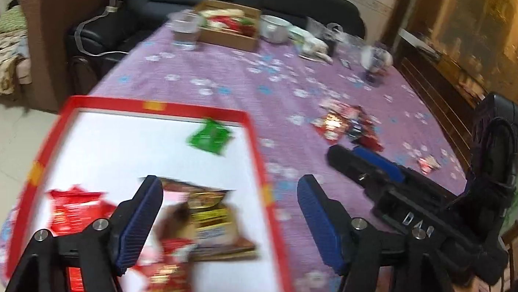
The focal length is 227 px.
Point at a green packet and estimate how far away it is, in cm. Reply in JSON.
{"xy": [209, 136], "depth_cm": 29.5}
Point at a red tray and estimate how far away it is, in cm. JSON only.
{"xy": [257, 160], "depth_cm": 27.5}
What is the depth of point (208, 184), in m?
0.25
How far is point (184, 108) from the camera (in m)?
0.31
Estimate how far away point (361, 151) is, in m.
0.19
